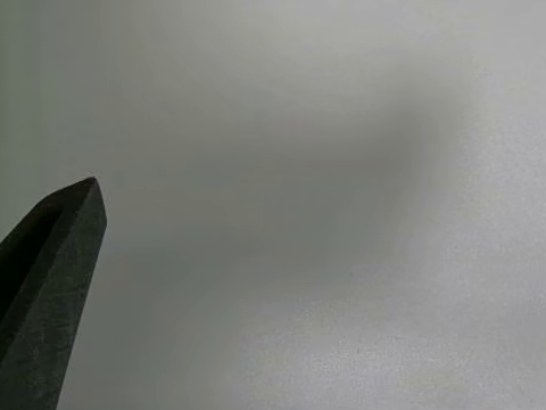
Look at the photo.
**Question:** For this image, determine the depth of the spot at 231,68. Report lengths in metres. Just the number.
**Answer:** 0.212

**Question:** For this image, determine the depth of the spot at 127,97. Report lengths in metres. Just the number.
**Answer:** 0.213

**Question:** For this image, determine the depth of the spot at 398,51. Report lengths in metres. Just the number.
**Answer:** 0.212

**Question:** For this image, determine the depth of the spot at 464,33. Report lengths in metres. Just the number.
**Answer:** 0.212

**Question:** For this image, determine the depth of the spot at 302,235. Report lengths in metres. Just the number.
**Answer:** 0.212

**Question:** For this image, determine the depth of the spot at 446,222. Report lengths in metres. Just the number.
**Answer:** 0.212

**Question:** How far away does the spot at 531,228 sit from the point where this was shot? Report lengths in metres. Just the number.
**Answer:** 0.211

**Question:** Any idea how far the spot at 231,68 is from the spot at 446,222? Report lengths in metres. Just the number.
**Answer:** 0.076

